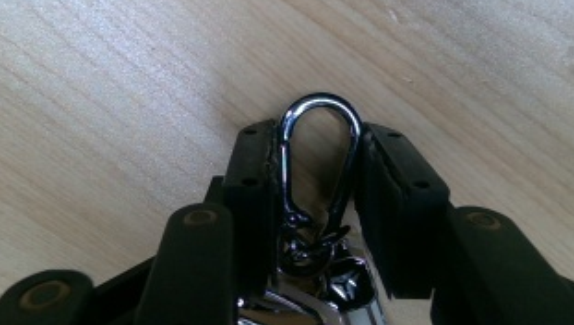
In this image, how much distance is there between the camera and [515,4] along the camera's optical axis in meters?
0.09

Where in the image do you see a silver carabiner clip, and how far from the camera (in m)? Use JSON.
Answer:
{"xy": [320, 100], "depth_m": 0.099}

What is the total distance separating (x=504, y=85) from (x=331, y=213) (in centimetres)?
5.5

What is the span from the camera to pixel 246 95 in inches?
3.98

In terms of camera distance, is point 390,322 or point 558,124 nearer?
point 558,124

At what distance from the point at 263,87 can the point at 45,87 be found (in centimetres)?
5.5

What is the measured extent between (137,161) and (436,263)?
0.08m

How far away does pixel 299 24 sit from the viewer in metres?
0.09

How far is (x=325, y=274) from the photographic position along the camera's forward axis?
3.66 inches

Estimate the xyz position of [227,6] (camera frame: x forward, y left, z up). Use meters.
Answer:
(0.093, 0.014, 0.037)

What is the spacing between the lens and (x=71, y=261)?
120 mm

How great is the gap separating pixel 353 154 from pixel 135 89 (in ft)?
0.19

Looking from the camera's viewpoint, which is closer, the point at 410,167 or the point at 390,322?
the point at 410,167

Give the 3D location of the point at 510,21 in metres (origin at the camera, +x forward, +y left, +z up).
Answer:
(0.094, -0.053, 0.034)

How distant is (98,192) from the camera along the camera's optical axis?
0.367 ft

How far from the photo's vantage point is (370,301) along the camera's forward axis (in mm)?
93

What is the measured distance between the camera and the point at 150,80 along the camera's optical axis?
0.10m

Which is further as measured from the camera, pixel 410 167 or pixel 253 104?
pixel 253 104
